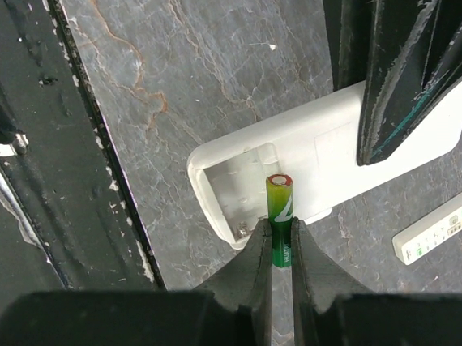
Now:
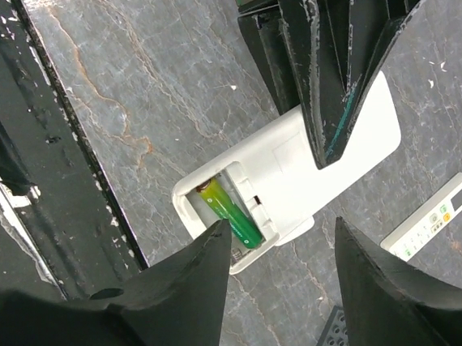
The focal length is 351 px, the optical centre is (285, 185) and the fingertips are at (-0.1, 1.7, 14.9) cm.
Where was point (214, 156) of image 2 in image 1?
[238, 127]
